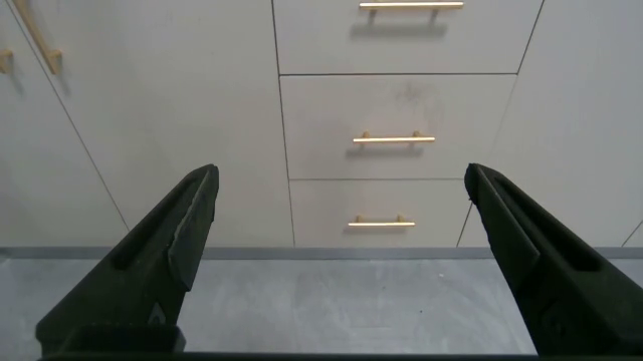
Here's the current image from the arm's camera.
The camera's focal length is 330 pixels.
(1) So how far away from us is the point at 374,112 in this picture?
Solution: 0.614 meters
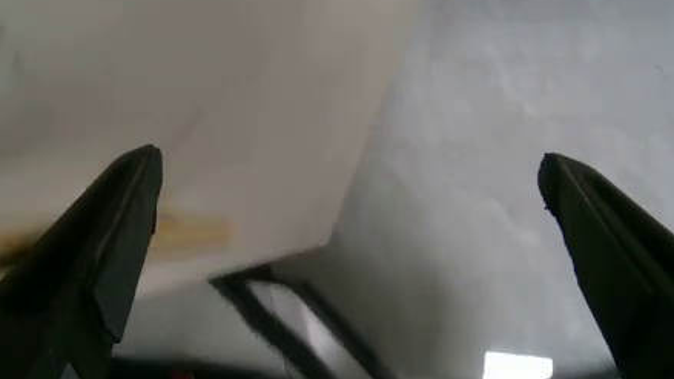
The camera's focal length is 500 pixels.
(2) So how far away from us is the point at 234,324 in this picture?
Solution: 0.527 meters
